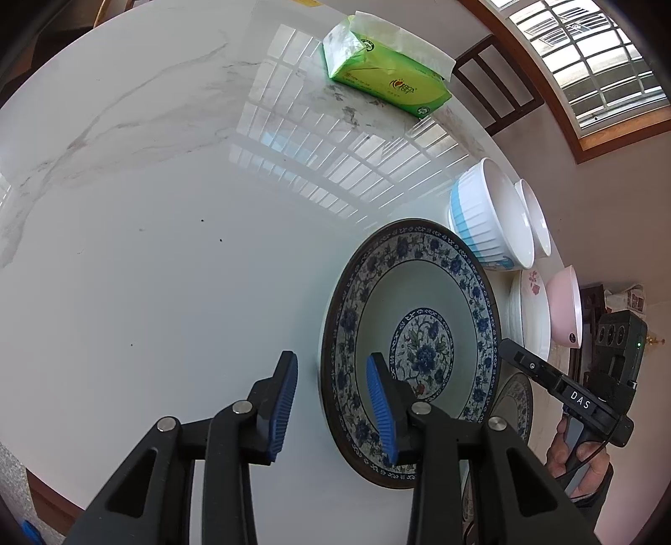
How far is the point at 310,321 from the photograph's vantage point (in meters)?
0.144

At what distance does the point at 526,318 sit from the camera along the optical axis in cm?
31.3

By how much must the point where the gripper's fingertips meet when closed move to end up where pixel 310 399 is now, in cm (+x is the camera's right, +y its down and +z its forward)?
(-1.1, 2.7, 0.5)

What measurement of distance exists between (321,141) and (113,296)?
0.171 metres

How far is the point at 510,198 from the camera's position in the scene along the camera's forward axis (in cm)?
22.4

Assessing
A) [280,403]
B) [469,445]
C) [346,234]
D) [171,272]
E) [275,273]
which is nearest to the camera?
[469,445]

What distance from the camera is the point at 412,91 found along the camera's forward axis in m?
0.200

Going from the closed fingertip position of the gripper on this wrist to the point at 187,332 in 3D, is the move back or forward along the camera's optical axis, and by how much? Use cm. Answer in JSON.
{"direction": "back", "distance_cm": 2.0}

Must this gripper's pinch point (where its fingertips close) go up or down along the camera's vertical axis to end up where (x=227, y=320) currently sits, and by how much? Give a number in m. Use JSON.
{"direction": "up", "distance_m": 0.019}

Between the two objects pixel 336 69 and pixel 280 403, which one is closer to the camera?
pixel 280 403

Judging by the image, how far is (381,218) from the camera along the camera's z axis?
0.185 meters

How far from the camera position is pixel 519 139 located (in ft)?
2.545

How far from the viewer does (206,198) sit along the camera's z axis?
125 mm

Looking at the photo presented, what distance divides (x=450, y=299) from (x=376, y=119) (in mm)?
186

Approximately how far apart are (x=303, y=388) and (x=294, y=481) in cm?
6.0

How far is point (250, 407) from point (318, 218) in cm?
11.9

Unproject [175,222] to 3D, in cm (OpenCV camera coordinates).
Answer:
(-8.2, -3.6, 11.5)

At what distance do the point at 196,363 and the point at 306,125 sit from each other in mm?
178

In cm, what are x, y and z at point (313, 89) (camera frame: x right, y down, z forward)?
(-1.6, -18.1, 18.0)

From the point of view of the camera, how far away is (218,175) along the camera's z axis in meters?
0.130

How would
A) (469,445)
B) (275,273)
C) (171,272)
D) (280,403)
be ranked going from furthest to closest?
(275,273) → (171,272) → (280,403) → (469,445)

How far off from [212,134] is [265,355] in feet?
0.460

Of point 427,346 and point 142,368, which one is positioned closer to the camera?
point 142,368

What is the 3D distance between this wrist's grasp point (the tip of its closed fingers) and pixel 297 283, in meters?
0.045

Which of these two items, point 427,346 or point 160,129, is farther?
point 427,346

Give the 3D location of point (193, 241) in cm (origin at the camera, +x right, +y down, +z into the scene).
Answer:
(-7.2, -2.5, 11.9)

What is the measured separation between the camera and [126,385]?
8.9 cm
